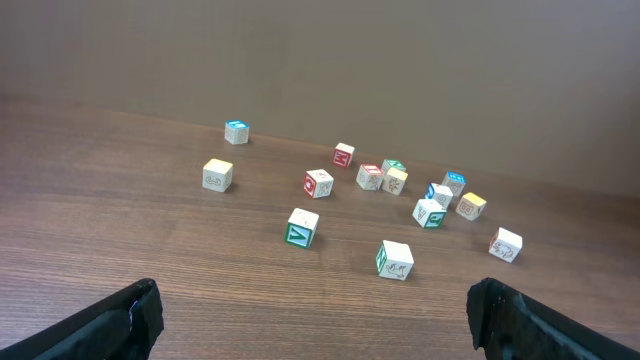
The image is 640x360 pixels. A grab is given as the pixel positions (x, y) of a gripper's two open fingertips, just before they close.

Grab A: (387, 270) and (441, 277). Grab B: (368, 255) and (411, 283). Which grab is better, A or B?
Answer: B

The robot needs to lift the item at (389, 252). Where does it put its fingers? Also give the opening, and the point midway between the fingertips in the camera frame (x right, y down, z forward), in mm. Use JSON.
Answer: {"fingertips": [[368, 262], [412, 270]], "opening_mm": 53, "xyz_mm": [79, 96, 364]}

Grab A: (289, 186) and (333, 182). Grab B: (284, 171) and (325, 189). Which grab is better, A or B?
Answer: A

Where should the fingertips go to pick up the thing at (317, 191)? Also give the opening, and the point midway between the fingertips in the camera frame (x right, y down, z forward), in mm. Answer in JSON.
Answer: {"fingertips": [[296, 180], [339, 197]], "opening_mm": 69, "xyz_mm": [-4, 12, 473]}

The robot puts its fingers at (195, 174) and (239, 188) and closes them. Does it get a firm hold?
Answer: Yes

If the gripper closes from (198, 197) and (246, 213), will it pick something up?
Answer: No

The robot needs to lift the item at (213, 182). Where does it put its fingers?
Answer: [[199, 176], [237, 186]]

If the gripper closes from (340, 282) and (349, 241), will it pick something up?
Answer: No

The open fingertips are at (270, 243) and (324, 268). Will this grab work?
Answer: No

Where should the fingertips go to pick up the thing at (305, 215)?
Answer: [[279, 227], [321, 240]]

